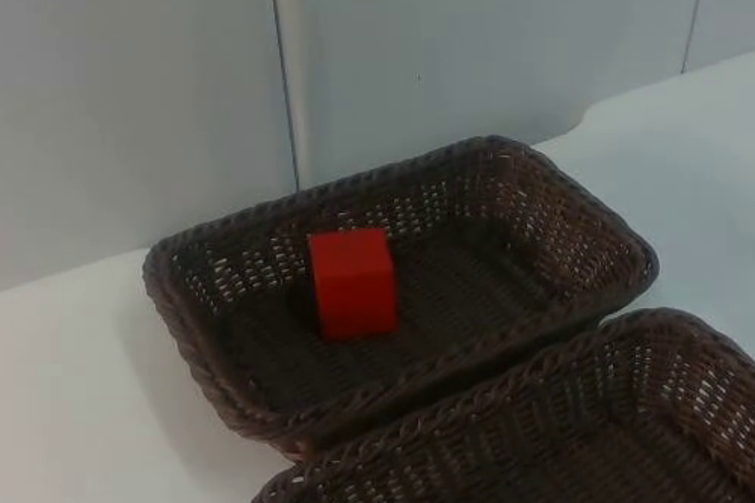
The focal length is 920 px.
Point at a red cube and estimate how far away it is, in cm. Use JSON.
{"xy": [355, 287], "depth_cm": 57.4}
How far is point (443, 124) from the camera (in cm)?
77.0
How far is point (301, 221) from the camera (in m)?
0.626
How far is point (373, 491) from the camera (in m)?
0.493
